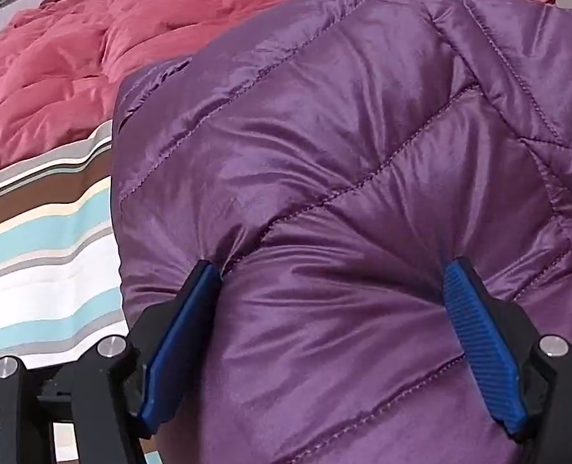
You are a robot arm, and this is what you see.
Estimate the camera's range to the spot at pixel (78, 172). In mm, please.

358 mm

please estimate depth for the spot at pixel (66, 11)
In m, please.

1.219 m

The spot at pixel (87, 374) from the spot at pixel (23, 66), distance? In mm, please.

890 mm

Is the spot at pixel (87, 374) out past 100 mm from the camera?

No

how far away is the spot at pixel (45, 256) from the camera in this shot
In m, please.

0.279 m

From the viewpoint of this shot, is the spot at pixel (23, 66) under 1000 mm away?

Yes

